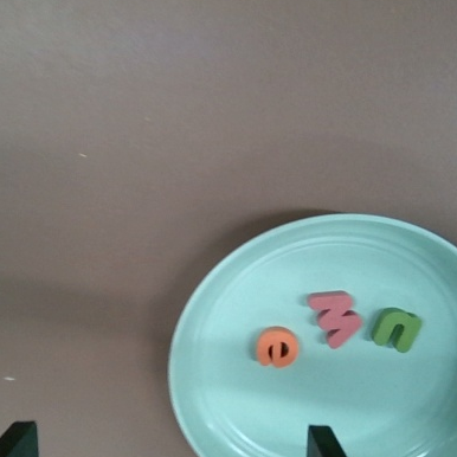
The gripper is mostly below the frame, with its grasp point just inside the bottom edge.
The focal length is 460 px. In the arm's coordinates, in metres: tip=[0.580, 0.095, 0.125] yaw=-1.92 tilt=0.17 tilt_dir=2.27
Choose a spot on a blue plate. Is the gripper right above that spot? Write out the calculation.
Blue plate: at (412, 414)
Where the gripper would land: (202, 319)
Offset right in the image ≈ 0.132 m
Offset up in the image ≈ -0.068 m
Image right, in the arm's axes = (cos(yaw), sin(yaw)) = (cos(-1.92), sin(-1.92)) = (-0.342, -0.940)
Image up, in the arm's axes = (-sin(yaw), cos(yaw)) = (0.940, -0.342)
Move = offset right × image right + offset up × image up = 0.132 × (-0.342, -0.940) + (-0.068) × (0.940, -0.342) = (-0.109, -0.101) m
New position = tip + move = (0.580, 0.095) + (-0.109, -0.101) = (0.471, -0.006) m
Length of the move = √((-0.109)² + (-0.101)²) = 0.149 m
Lined up (within 0.02 m)? 0.149 ≥ 0.02, so no
